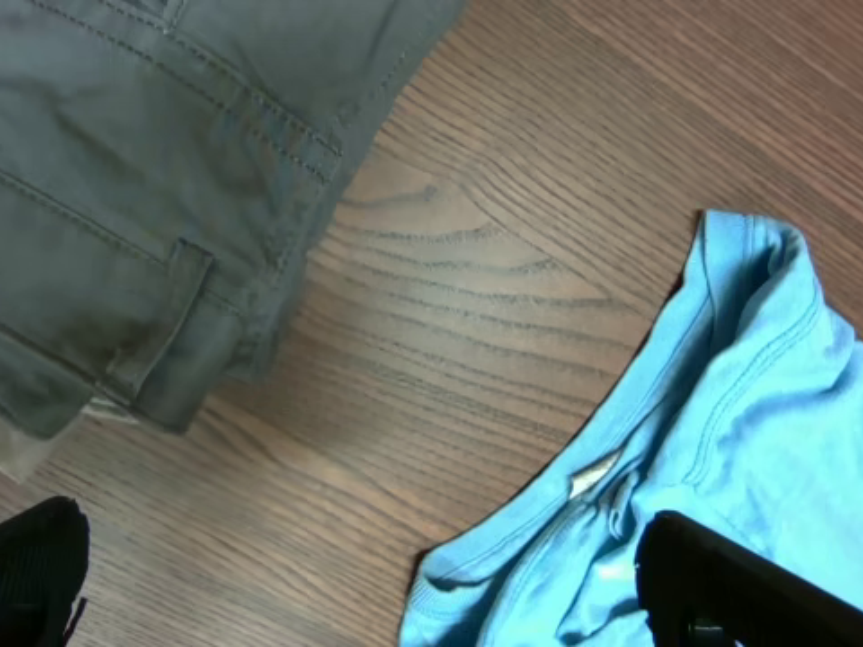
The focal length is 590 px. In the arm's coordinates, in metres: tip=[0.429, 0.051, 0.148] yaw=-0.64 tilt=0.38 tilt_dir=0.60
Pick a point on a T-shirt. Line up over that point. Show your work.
T-shirt: at (754, 434)
Spot straight below the gripper: (317, 367)
Error right in the image ≈ 0.191 m
Error up in the image ≈ -0.029 m
Image right, in the arm's axes = (cos(yaw), sin(yaw)) = (cos(-0.64), sin(-0.64)) = (0.802, -0.597)
Image up, in the arm's axes = (-sin(yaw), cos(yaw)) = (0.597, 0.802)
Move = error right × image right + error up × image up = 0.191 × (0.802, -0.597) + (-0.029) × (0.597, 0.802) = (0.136, -0.137) m
Goal = tip + move = (0.429, 0.051) + (0.136, -0.137) = (0.565, -0.086) m
Length of the move = √(0.136² + (-0.137)²) = 0.193 m
Lined up already (within 0.02 m)? 0.193 ≥ 0.02, so no
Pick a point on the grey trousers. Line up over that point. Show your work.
Grey trousers: at (74, 160)
Spot straight below the gripper: (317, 367)
Error right in the image ≈ -0.068 m
Error up in the image ≈ 0.070 m
Image right, in the arm's axes = (cos(yaw), sin(yaw)) = (cos(-0.64), sin(-0.64)) = (0.802, -0.597)
Image up, in the arm's axes = (-sin(yaw), cos(yaw)) = (0.597, 0.802)
Move = error right × image right + error up × image up = -0.068 × (0.802, -0.597) + 0.070 × (0.597, 0.802) = (-0.013, 0.097) m
Goal = tip + move = (0.429, 0.051) + (-0.013, 0.097) = (0.416, 0.148) m
Length of the move = √((-0.013)² + 0.097²) = 0.098 m
Lined up already (within 0.02 m)? 0.098 ≥ 0.02, so no
